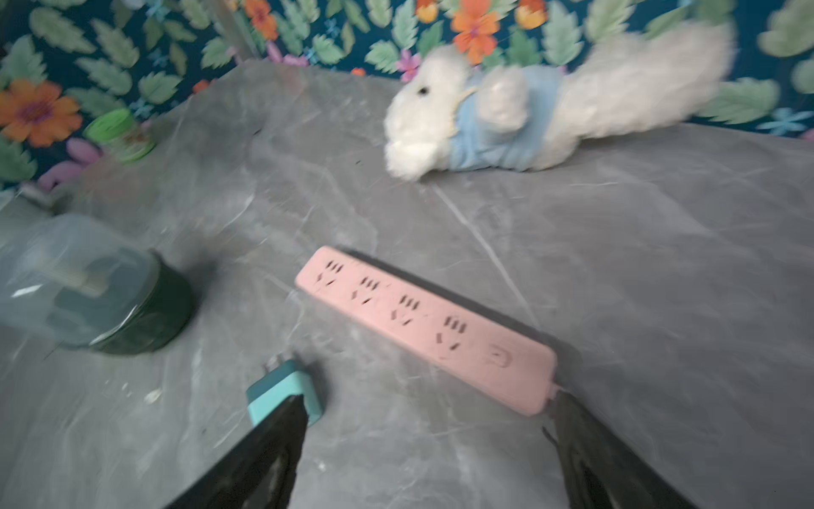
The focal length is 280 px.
Which direction, right or left from the camera's perspective, does the pink power strip travel if someone pushes it directly away from the teal charger plug?
right

Which sits closer to the frame's right border: the pink power strip or the teal charger plug?
the pink power strip

